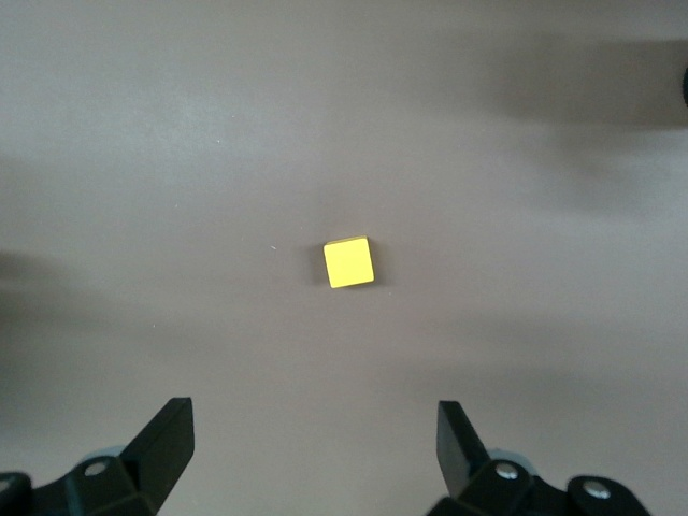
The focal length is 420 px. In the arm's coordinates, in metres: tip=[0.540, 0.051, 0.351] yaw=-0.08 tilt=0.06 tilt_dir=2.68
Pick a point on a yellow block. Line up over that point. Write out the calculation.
Yellow block: at (349, 263)
Going straight down, the gripper lands at: (348, 286)
Gap right in the image ≈ 0.001 m
Gap up in the image ≈ 0.026 m
Image right, in the arm's axes = (cos(yaw), sin(yaw)) = (cos(-0.08), sin(-0.08)) = (0.997, -0.080)
Image up, in the arm's axes = (-sin(yaw), cos(yaw)) = (0.080, 0.997)
Move = gap right * image right + gap up * image up = 0.001 * (0.997, -0.080) + 0.026 * (0.080, 0.997) = (0.003, 0.026) m
New position = tip + move = (0.540, 0.051) + (0.003, 0.026) = (0.543, 0.077) m
Length of the move = sqrt(0.003^2 + 0.026^2) = 0.026 m
Lined up before the move (within 0.02 m)? 0.026 >= 0.02, so no
